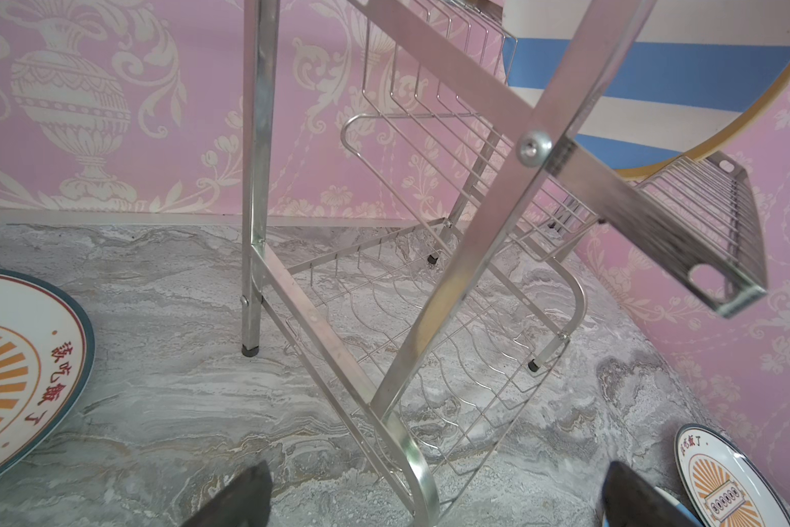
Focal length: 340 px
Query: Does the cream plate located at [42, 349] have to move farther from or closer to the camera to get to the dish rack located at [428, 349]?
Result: Closer
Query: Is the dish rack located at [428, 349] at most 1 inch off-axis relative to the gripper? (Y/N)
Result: Y
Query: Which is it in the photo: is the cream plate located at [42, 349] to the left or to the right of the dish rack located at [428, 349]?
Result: Left
